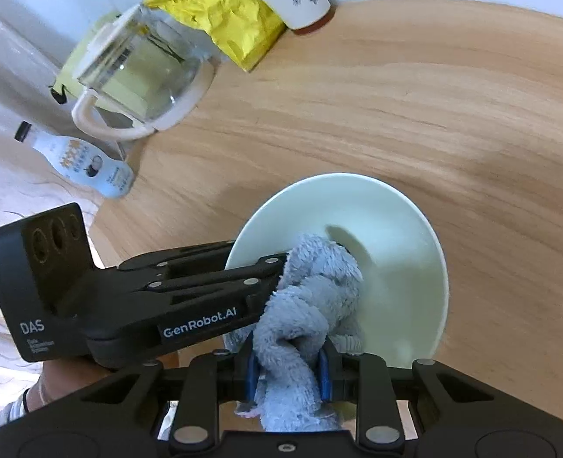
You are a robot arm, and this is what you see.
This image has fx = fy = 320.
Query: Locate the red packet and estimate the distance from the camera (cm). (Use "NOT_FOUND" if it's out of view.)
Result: NOT_FOUND
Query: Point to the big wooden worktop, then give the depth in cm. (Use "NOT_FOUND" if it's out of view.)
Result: <482, 108>, 19.7 cm
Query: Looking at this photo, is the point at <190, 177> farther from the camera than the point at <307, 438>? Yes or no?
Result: yes
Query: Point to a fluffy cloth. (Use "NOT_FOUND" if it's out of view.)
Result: <313, 295>
